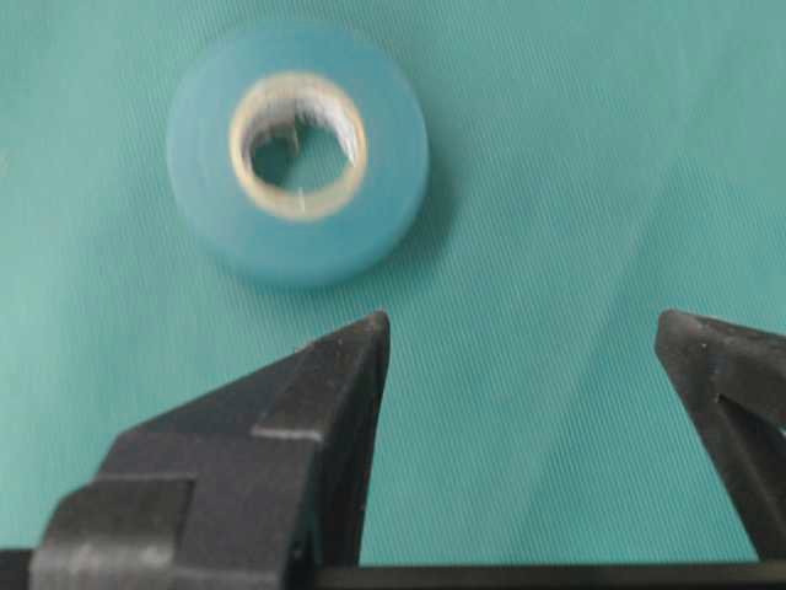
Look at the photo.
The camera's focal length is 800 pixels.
How wide must the gripper open to fit around the blue tape? Answer: 7.1 cm or so.
